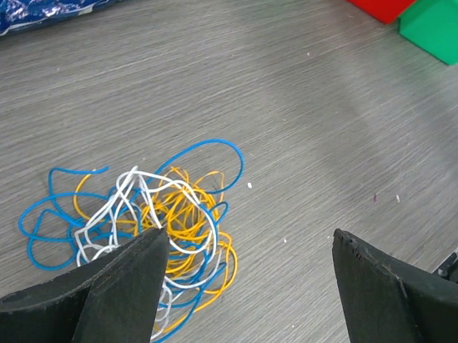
Q1. Along the gripper's pointing direction, how far is the fingertip plane from the red bin at (x=383, y=7)? Use a full sentence.
A1. The forward distance from the fingertips along the gripper's axis to the red bin at (x=383, y=7) is 35.6cm.

Q2. Tell me how far into the scene the green bin at (x=451, y=27) sits, measured from the camera. Use a full sentence.
A2. The picture puts the green bin at (x=451, y=27) at a depth of 40.4cm.

Q3. The green bin at (x=451, y=27) — left of the gripper or not?
A3. No

